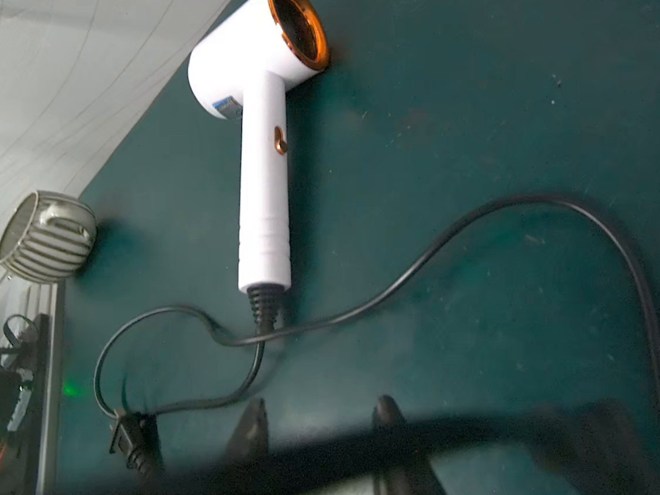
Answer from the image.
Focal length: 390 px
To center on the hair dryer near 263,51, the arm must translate left.
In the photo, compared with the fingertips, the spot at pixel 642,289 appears higher.
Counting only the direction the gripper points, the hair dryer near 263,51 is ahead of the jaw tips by 27cm.
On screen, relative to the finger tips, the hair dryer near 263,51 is higher.
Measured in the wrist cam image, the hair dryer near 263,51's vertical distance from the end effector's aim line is 4cm up.
